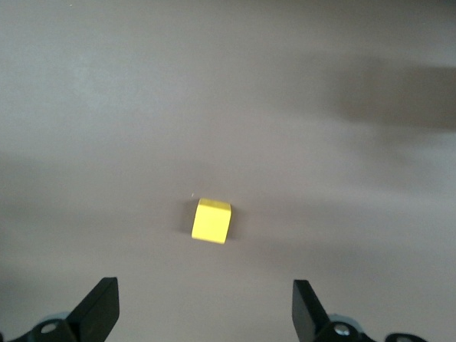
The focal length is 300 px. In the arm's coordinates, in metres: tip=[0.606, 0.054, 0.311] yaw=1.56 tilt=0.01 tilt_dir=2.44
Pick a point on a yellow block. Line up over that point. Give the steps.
Yellow block: pixel (211, 221)
Going straight down, the gripper lands at: (218, 195)
Error right in the image ≈ -0.010 m
Error up in the image ≈ -0.029 m
Image right, in the arm's axes = (cos(yaw), sin(yaw)) = (cos(1.56), sin(1.56)) = (0.011, 1.000)
Image up, in the arm's axes = (-sin(yaw), cos(yaw)) = (-1.000, 0.011)
Move = error right × image right + error up × image up = -0.010 × (0.011, 1.000) + (-0.029) × (-1.000, 0.011) = (0.029, -0.010) m
New position = tip + move = (0.606, 0.054) + (0.029, -0.010) = (0.635, 0.044) m
Distance to move = √(0.029² + (-0.010)²) = 0.031 m
Lined up before moving (within 0.02 m)? 0.031 ≥ 0.02, so no
